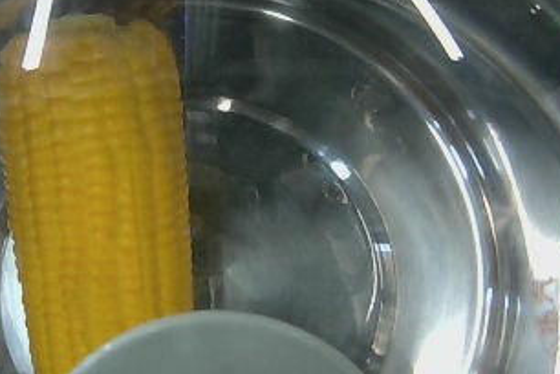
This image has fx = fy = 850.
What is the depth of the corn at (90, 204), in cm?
22.9
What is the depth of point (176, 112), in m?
0.227
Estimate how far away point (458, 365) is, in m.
0.261
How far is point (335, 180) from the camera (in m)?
0.271
